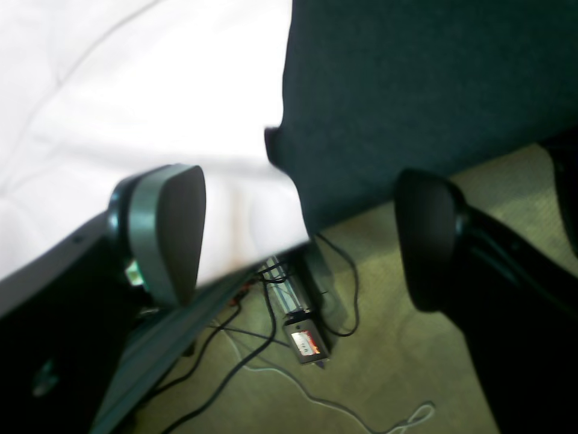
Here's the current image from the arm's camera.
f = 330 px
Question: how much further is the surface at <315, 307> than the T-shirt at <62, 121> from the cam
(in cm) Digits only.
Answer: 75.2

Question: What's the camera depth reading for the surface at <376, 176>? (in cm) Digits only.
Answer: 14.0

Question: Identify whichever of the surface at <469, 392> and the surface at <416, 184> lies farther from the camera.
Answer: surface at <469, 392>

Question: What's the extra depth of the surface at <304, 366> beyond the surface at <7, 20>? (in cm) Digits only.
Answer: 86.0

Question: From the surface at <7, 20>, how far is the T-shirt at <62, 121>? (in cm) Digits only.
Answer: 5.5

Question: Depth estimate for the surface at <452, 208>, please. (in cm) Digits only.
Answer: 7.2

